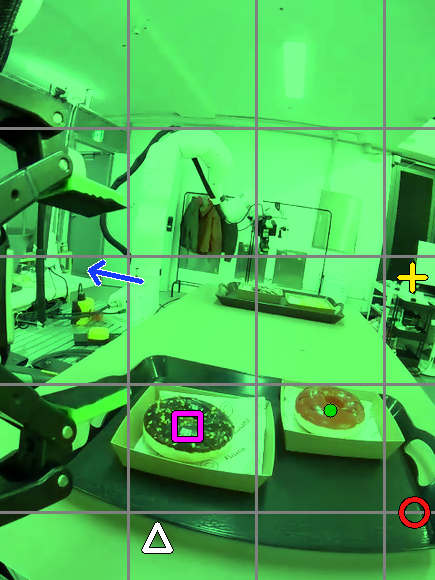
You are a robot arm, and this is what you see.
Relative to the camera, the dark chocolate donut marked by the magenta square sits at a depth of 30.9 cm.
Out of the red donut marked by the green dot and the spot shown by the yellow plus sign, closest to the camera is the red donut marked by the green dot.
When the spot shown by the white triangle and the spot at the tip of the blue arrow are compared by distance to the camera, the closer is the spot shown by the white triangle.
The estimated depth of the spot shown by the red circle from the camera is 22.6 cm.
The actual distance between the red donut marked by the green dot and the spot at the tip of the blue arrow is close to 471.2 cm.
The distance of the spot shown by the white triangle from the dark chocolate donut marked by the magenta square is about 12.0 cm.
